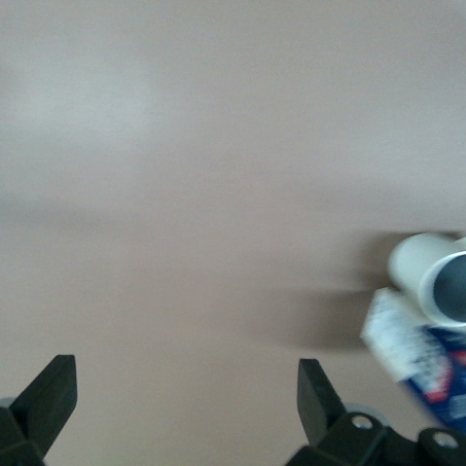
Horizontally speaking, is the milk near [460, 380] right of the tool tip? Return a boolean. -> true
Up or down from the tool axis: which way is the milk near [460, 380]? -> It's down in the gripper's frame.
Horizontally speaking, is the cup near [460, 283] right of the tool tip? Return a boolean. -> true
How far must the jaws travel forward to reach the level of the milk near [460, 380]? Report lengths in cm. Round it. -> 16 centimetres forward.
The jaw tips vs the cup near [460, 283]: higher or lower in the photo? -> In the photo, the jaw tips appear lower than the cup near [460, 283].
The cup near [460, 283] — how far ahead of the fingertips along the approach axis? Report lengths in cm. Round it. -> 28 centimetres in the pointing direction.
